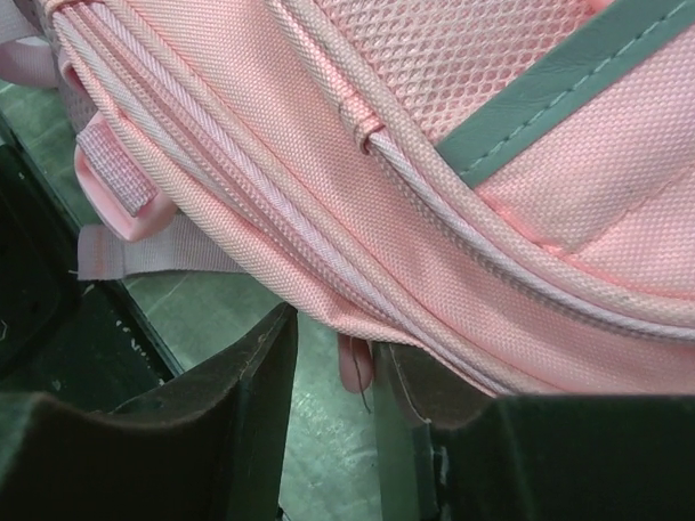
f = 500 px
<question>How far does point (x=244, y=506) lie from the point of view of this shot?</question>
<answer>Around 7.9 cm.</answer>
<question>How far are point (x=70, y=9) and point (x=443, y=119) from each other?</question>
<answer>Around 9.7 cm.</answer>
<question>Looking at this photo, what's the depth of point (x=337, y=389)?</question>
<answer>Around 18.6 cm.</answer>
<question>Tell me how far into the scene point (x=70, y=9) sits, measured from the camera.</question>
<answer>Around 11.9 cm.</answer>
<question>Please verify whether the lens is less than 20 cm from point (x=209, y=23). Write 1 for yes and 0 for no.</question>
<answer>1</answer>
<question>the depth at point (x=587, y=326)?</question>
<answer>Around 9.6 cm.</answer>
